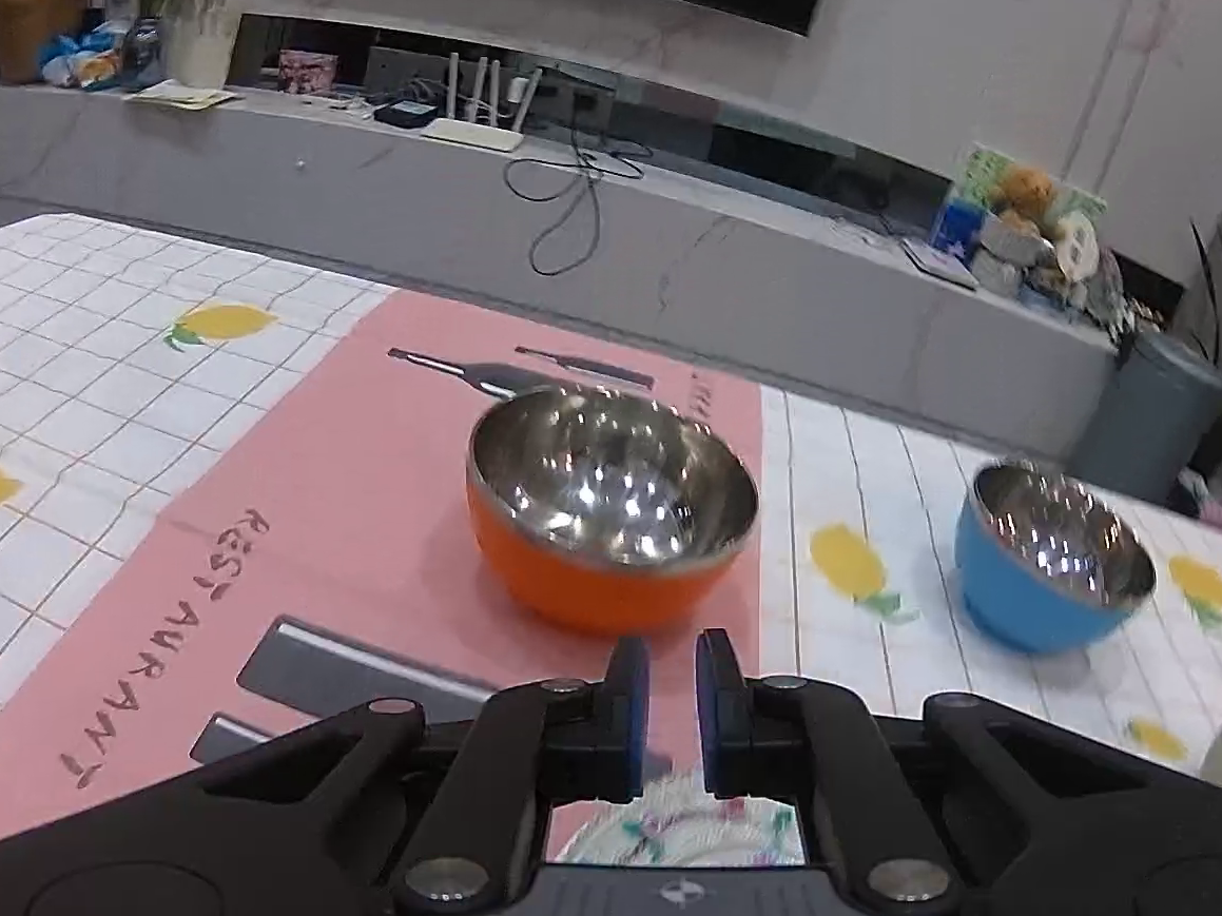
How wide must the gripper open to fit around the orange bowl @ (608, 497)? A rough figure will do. approx. 0.12 meters
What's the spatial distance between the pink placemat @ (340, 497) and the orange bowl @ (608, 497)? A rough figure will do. approx. 0.14 meters
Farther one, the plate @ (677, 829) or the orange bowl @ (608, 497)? the orange bowl
